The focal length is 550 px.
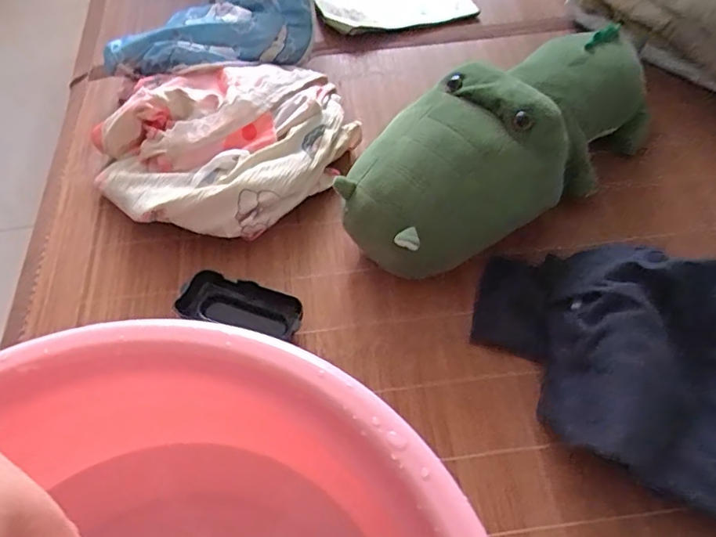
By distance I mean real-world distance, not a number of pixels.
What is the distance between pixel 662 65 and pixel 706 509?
526 millimetres

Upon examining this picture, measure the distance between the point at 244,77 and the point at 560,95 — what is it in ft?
1.075

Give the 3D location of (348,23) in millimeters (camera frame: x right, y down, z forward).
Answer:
(-13, -329, 746)

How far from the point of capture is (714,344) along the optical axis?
1.343 feet

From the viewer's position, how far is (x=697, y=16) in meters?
0.613

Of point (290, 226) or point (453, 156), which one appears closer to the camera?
point (453, 156)

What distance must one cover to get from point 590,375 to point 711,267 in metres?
0.134

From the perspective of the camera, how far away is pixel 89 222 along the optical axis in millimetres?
578

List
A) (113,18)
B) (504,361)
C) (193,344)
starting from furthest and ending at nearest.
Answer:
(113,18) > (504,361) > (193,344)

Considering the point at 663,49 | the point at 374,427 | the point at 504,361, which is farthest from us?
the point at 663,49

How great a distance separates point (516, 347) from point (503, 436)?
0.239 ft

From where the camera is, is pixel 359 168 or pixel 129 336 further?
pixel 359 168

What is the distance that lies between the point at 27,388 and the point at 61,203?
13.20 inches

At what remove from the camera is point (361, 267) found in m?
0.523

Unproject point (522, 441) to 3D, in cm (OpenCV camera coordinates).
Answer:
(12.7, 13.4, 42.8)

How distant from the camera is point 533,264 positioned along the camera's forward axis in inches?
19.47

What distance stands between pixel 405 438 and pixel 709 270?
303mm

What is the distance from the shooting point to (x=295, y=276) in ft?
1.737

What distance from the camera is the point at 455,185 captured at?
472 millimetres

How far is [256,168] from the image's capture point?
54.1 cm

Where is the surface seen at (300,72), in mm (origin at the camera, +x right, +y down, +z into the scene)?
(-66, -226, 640)

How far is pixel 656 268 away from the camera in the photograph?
0.438 meters

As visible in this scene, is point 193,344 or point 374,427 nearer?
point 374,427
